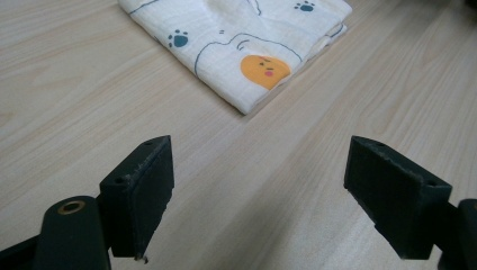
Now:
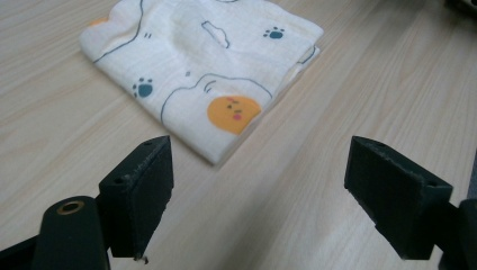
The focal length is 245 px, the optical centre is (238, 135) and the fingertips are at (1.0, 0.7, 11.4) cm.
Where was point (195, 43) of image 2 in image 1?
[230, 4]
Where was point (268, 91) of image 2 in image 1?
[298, 55]
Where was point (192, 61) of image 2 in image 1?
[226, 21]
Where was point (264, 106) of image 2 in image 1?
[294, 69]
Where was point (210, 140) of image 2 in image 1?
[243, 90]
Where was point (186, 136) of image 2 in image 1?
[219, 85]
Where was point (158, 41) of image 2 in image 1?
[193, 1]
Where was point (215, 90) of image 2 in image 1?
[247, 49]
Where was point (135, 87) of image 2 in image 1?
[171, 37]
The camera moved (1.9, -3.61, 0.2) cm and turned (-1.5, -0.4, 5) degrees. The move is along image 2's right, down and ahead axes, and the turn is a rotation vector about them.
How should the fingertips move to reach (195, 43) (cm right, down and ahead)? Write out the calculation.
In image 1: (230, 4)
Lens distortion: small
With the camera's turn undone = (230, 4) rotated by (1.5, 0.4, -5) degrees = (220, -3)
Shift in y = -3 - 43 = -46 px
Pixels from centre = -3 - 135 = -138 px
Depth = (focal length · move down - pixels from centre · move ahead) / shift = (245 · (-3.61) - (-138) · 0.2) / (-46) = (-884.45 - (-27.6)) / (-46) = -856.85 / (-46) = 18.6 cm
Right of the camera = (x - centre x) · depth / focal length = (195 - 238) · 18.6 / 245 = -3.3 cm
Down from the camera = (y - centre y) · depth / focal length = (43 - 135) · 18.6 / 245 = -7.0 cm
From the fingertips = (right, down, depth) - fingertips = (-3.3, -7.0, 18.6) - (1.0, 0.7, 11.4) = (-4.3, -7.7, 7.2) cm
Between the fingers? no
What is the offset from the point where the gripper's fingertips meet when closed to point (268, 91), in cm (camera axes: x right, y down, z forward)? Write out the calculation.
In image 1: (298, 55)
Lens distortion: small
With the camera's turn undone = (298, 55) rotated by (1.5, 0.4, -5) degrees = (293, 43)
Shift in y = 43 - 91 = -48 px
Pixels from centre = 43 - 135 = -92 px
Depth = (focal length · move down - pixels from centre · move ahead) / shift = (245 · (-3.61) - (-92) · 0.2) / (-48) = (-884.45 - (-18.4)) / (-48) = -866.05 / (-48) = 18.0 cm
Right of the camera = (x - centre x) · depth / focal length = (268 - 238) · 18.0 / 245 = 2.2 cm
Down from the camera = (y - centre y) · depth / focal length = (91 - 135) · 18.0 / 245 = -3.2 cm
From the fingertips = (right, down, depth) - fingertips = (2.2, -3.2, 18.0) - (1.0, 0.7, 11.4) = (1.2, -3.9, 6.6) cm
Between the fingers? no
